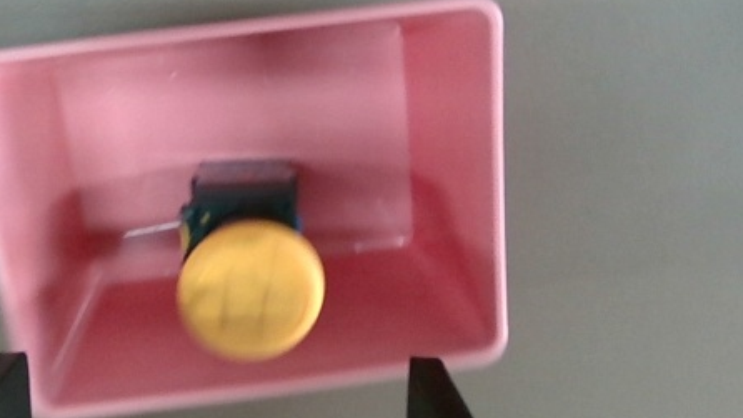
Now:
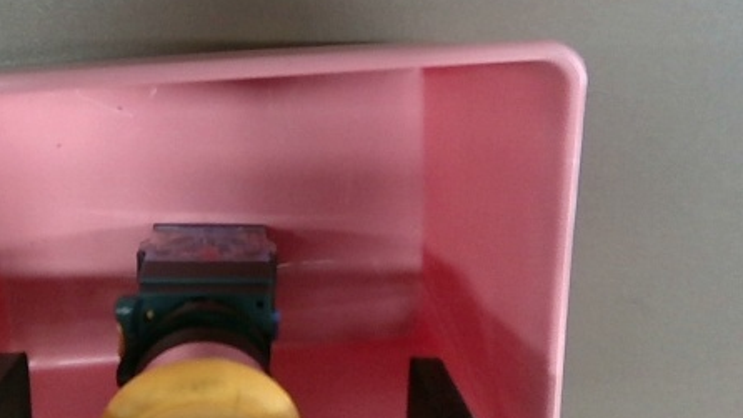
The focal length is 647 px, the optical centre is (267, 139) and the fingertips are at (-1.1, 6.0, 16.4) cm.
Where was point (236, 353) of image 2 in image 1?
[272, 223]
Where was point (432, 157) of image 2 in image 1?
[410, 98]
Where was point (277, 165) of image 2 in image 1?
[293, 111]
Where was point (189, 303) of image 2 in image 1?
[233, 207]
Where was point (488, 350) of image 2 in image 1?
[458, 243]
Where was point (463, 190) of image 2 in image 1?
[434, 120]
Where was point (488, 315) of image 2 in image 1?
[457, 215]
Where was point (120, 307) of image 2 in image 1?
[185, 211]
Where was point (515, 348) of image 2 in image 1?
[475, 239]
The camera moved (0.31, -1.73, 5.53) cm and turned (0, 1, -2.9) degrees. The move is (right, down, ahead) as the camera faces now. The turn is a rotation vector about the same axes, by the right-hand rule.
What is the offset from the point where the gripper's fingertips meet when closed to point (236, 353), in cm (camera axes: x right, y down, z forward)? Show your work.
Match in image 1: (272, 223)
Lens distortion: small
With the camera's turn undone = (272, 223) rotated by (0, -1, 2.9) degrees = (256, 223)
Shift in y = 223 - 353 = -130 px
Pixels from centre = 223 - 139 = 84 px
Depth = (focal length * move down - pixels from centre * move ahead) / shift = (647 * (-1.73) - 84 * 5.53) / (-130) = (-1119.31 - 464.52) / (-130) = -1583.83 / (-130) = 12.2 cm
Right of the camera = (x - centre x) * depth / focal length = (236 - 267) * 12.2 / 647 = -0.6 cm
Down from the camera = (y - centre y) * depth / focal length = (353 - 139) * 12.2 / 647 = 4.0 cm
From the fingertips = (right, down, depth) - fingertips = (-0.6, 4.0, 12.2) - (-1.1, 6.0, 16.4) = (0.5, -2.0, -4.2) cm
If I closed now, would that point be between the fingertips? no
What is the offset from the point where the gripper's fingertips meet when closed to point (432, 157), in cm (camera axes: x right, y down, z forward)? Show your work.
Match in image 1: (410, 98)
Lens distortion: small
With the camera's turn undone = (410, 98) rotated by (0, -1, 2.9) degrees = (400, 105)
Shift in y = 105 - 157 = -52 px
Pixels from centre = 105 - 139 = -34 px
Depth = (focal length * move down - pixels from centre * move ahead) / shift = (647 * (-1.73) - (-34) * 5.53) / (-52) = (-1119.31 - (-188.02)) / (-52) = -931.29 / (-52) = 17.9 cm
Right of the camera = (x - centre x) * depth / focal length = (432 - 267) * 17.9 / 647 = 4.6 cm
Down from the camera = (y - centre y) * depth / focal length = (157 - 139) * 17.9 / 647 = 0.5 cm
From the fingertips = (right, down, depth) - fingertips = (4.6, 0.5, 17.9) - (-1.1, 6.0, 16.4) = (5.7, -5.5, 1.5) cm
If I closed now, would that point be between the fingertips? no
